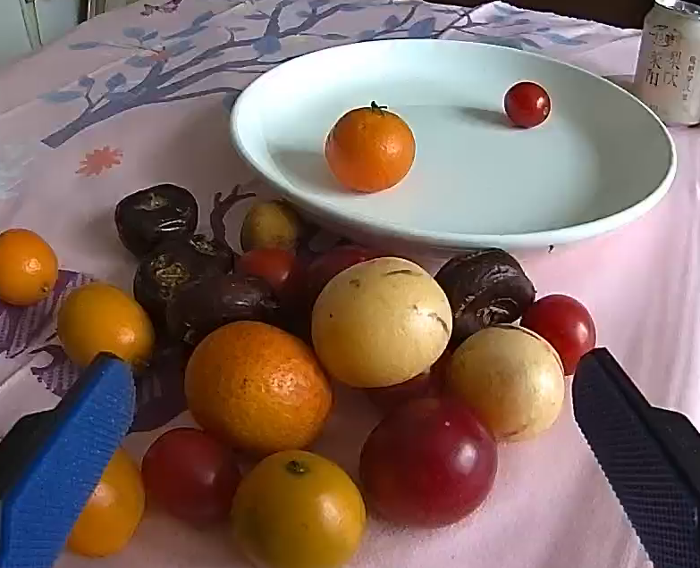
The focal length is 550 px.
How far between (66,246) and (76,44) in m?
0.373

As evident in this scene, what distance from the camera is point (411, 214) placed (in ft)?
0.882

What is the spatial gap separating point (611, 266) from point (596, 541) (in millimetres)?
140

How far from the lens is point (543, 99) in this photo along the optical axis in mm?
320

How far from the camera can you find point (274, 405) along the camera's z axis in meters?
0.155

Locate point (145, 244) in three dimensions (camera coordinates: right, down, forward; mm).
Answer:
(-94, -16, 242)

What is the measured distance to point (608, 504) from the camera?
15.5 cm

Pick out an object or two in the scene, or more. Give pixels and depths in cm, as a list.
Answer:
- tangerine [369, 146]: 25.8 cm

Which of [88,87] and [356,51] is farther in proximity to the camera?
[88,87]

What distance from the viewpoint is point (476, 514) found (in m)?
0.160

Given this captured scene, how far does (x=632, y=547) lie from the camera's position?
14.2 centimetres

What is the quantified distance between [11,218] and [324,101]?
217 millimetres

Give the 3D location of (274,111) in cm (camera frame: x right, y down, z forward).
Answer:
(-4.7, -10.5, 32.5)

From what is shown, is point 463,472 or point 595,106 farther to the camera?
point 595,106

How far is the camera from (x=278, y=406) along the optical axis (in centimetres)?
15.6

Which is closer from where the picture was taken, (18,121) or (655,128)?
(655,128)

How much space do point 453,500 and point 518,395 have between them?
0.039m

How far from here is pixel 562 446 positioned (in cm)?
17.5
